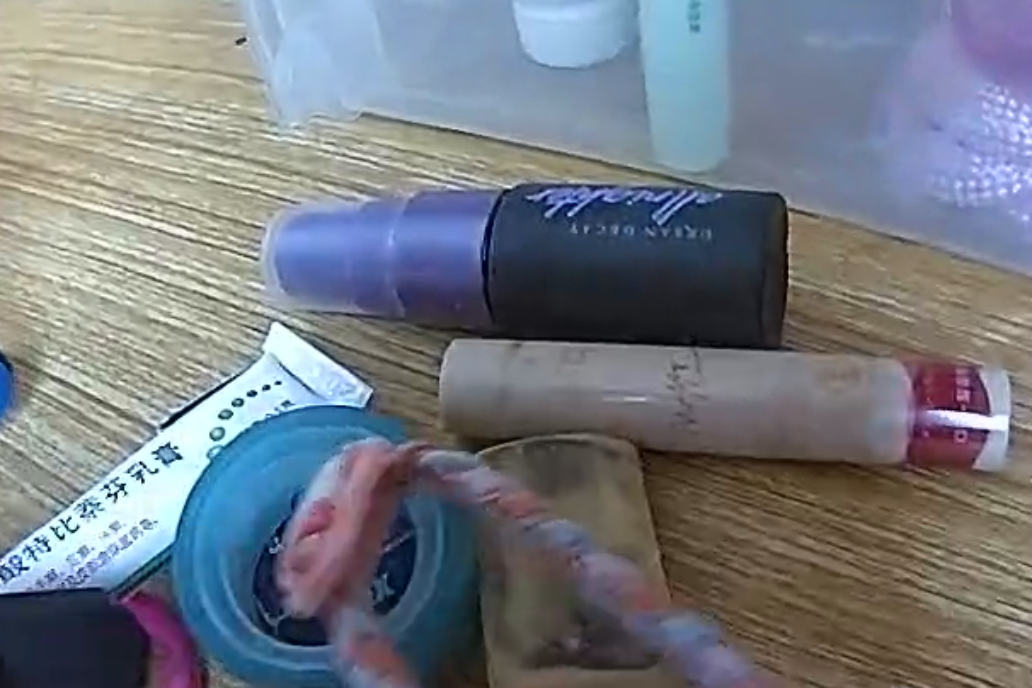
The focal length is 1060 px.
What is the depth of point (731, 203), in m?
0.150
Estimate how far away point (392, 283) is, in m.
0.167
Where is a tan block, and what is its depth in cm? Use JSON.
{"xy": [554, 602], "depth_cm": 13.0}
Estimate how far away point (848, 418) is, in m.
0.142
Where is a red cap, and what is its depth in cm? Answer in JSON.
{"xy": [959, 418], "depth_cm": 13.9}
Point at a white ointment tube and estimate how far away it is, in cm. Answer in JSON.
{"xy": [143, 504], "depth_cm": 13.6}
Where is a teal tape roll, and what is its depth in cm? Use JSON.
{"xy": [225, 586], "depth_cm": 12.7}
